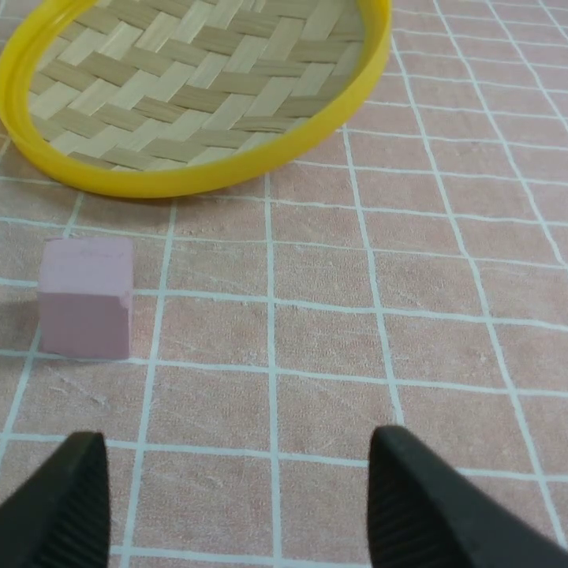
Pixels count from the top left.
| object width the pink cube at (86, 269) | 35 mm |
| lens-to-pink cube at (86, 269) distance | 272 mm |
